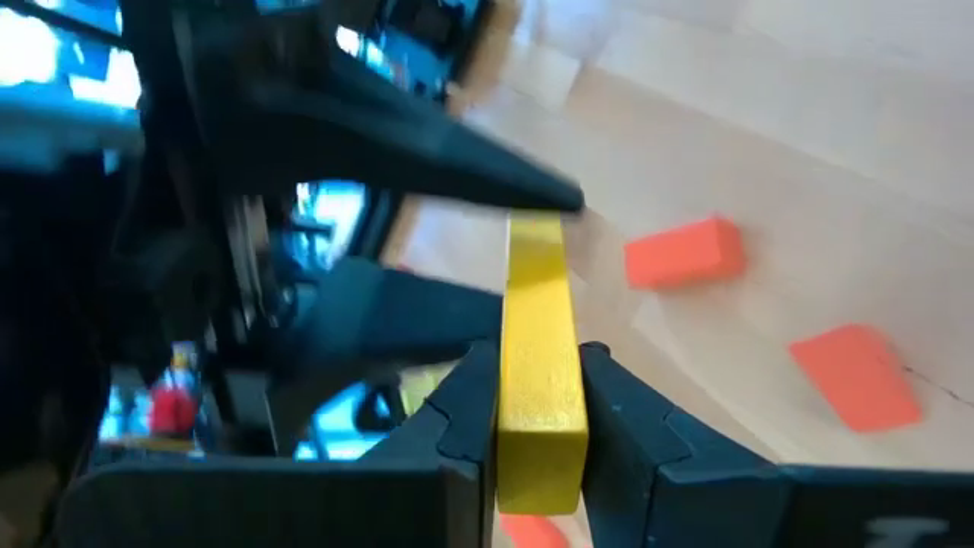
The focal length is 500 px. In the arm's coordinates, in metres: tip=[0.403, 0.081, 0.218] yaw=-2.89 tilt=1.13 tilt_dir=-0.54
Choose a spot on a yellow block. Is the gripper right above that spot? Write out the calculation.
Yellow block: at (542, 419)
Where the gripper would land: (902, 411)
Error right in the image ≈ 0.018 m (measured in the arm's xy plane; from this camera angle, the point appears left of the landing spot)
Error up in the image ≈ -0.013 m
Image right, in the arm's axes = (cos(yaw), sin(yaw)) = (cos(-2.89), sin(-2.89)) = (-0.969, -0.249)
Image up, in the arm's axes = (-sin(yaw), cos(yaw)) = (0.249, -0.969)
Move = error right × image right + error up × image up = 0.018 × (-0.969, -0.249) + (-0.013) × (0.249, -0.969) = (-0.021, 0.008) m
Goal = tip + move = (0.403, 0.081) + (-0.021, 0.008) = (0.382, 0.089) m
Distance to move = √((-0.021)² + 0.008²) = 0.022 m
Lined up (within 0.02 m)? 0.022 ≥ 0.02, so no
